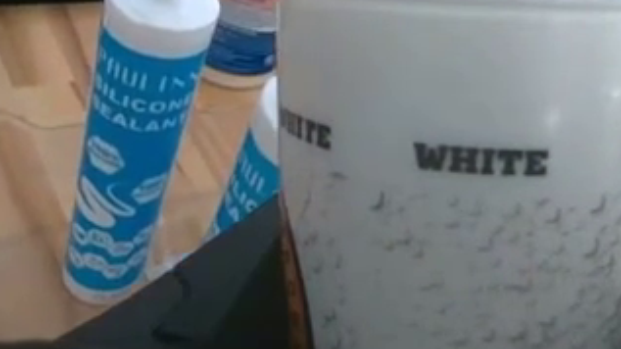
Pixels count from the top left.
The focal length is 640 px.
What is the range offset of the point at 59,42 behind the point at 571,316? Reply in plain English.
=> The extra depth of the point at 59,42 over the point at 571,316 is 48.9 centimeters.
Let me know the depth of the point at 524,271. Reply in plain English.
=> The z-distance from the camera to the point at 524,271 is 6.5 centimeters.
Tell me: the point at 257,295 or the point at 32,167, which is nearer the camera? Reply in plain English.
=> Looking at the point at 257,295 and the point at 32,167, what sits nearer the lens is the point at 257,295.
Work out how far the white sealant cartridge at 478,240 is from the point at 596,102. Reply in plain English.
=> The white sealant cartridge at 478,240 and the point at 596,102 are 1.8 centimeters apart.
